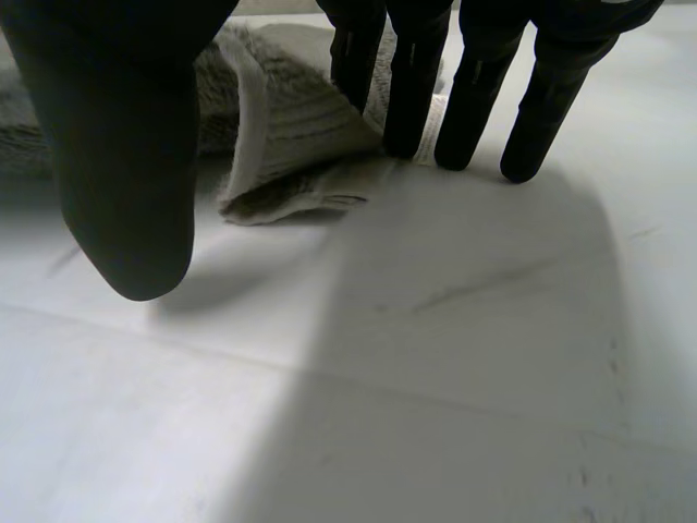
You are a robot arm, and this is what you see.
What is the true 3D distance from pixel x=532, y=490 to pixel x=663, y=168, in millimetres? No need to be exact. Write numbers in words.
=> one hundred thirty-six millimetres
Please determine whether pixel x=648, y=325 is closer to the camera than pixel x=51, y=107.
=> no
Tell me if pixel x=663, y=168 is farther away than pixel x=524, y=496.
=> yes
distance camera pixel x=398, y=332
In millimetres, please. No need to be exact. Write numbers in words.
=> ninety-eight millimetres
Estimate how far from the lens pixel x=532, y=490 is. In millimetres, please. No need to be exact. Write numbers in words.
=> seventy-two millimetres
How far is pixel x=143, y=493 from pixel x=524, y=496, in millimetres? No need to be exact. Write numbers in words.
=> sixty-six millimetres
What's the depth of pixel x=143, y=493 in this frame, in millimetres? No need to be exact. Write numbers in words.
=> seventy-five millimetres
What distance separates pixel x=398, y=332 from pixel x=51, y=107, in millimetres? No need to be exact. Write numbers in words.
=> seventy-six millimetres
